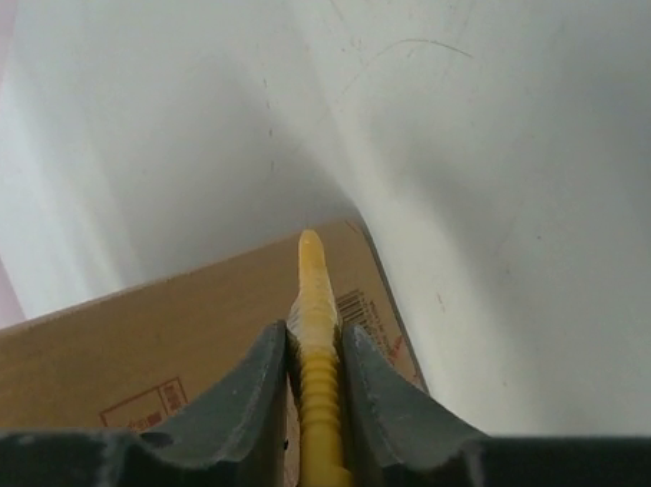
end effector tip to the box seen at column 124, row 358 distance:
3.3 inches
